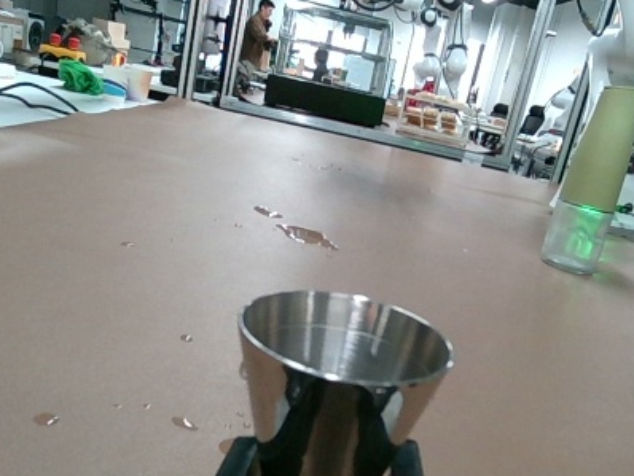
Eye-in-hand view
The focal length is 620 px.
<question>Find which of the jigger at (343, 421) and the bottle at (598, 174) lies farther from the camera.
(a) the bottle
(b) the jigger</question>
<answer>a</answer>
